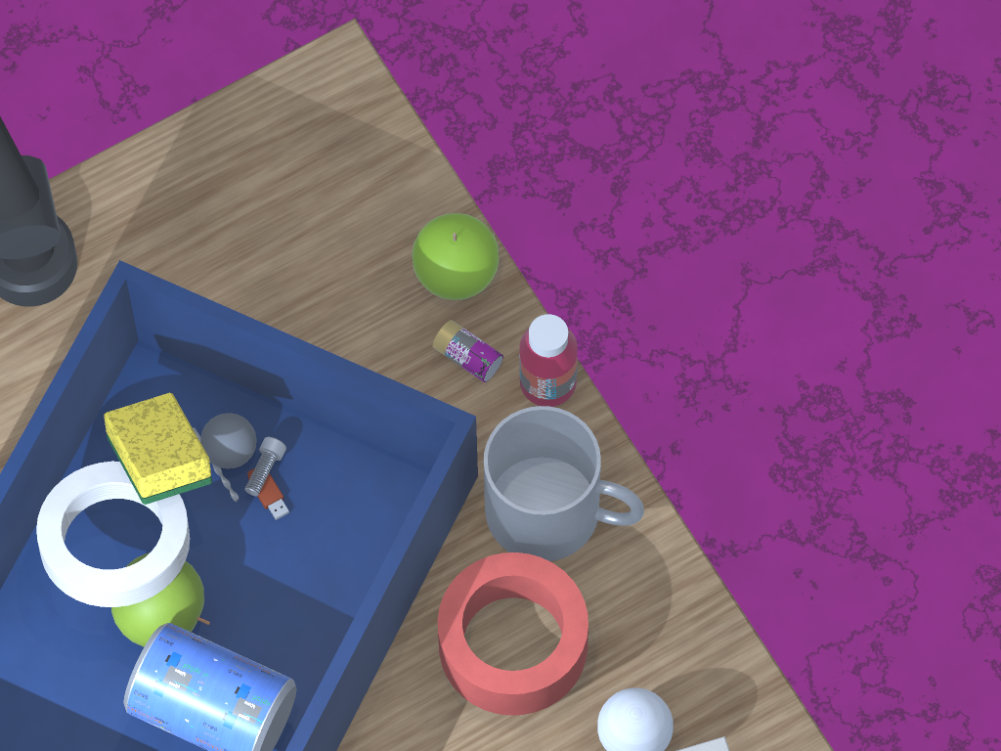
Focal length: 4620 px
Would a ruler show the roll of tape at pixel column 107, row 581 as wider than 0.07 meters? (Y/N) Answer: Y
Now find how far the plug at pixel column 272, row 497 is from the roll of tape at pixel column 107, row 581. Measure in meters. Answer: Best guess: 0.18 meters.
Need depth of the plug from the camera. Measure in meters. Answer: Roughly 3.54 meters.
